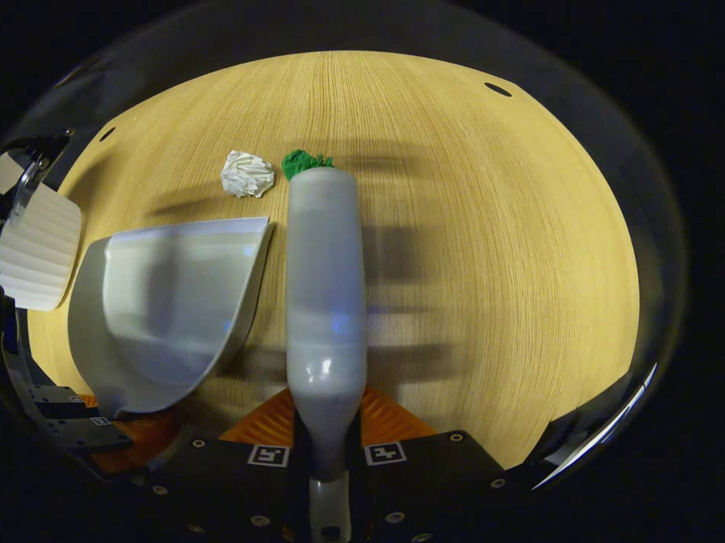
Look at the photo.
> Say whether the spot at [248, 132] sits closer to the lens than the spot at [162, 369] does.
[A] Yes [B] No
[B]
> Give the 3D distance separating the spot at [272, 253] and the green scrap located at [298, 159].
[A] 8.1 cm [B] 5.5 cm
[A]
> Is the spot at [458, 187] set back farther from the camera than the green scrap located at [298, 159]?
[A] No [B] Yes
[B]
